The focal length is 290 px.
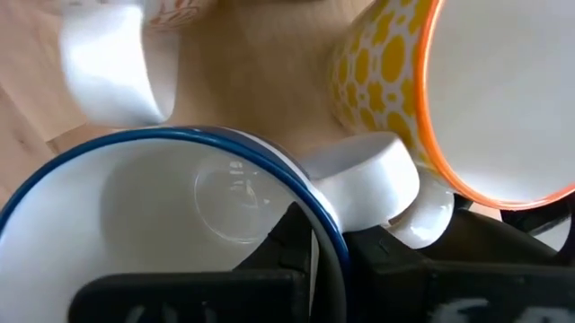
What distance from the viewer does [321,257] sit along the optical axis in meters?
0.080

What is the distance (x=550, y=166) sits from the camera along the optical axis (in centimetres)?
9.5

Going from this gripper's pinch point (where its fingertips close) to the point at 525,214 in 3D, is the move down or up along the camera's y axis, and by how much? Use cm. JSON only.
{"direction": "down", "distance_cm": 2.7}

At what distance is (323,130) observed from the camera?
0.596 feet

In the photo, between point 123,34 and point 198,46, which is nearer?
point 123,34

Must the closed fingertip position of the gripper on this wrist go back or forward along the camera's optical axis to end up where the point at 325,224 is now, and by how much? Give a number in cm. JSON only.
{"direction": "back", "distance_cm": 3.6}

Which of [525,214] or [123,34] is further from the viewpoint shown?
[525,214]

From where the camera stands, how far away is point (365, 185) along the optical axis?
8.2 centimetres

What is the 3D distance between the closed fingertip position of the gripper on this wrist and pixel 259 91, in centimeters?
9.0

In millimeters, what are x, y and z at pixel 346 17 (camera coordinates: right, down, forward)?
(31, -85, 169)

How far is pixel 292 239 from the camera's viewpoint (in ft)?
0.238

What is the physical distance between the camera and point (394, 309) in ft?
0.155

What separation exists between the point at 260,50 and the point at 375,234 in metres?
0.127

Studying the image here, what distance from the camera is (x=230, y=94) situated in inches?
6.51

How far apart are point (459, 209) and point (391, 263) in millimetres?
153

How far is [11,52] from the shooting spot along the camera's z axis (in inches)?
6.88

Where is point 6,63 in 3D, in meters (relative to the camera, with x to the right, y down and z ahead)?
(-0.173, -0.061, 0.175)

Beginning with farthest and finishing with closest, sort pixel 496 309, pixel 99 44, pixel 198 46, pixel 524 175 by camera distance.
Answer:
1. pixel 198 46
2. pixel 524 175
3. pixel 99 44
4. pixel 496 309

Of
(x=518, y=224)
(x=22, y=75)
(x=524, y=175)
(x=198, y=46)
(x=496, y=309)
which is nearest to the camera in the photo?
(x=496, y=309)

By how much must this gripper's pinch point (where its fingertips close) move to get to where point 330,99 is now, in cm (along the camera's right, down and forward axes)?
(1.2, -5.7, 6.4)

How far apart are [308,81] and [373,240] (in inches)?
4.81

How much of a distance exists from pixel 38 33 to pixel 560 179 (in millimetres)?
268

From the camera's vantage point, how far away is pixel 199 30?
15.5 cm

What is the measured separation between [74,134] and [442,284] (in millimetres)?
229

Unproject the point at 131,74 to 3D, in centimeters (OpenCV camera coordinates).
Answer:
(-3.8, -2.1, 6.9)

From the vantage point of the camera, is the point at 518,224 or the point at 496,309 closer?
the point at 496,309

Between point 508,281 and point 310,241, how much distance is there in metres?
0.043
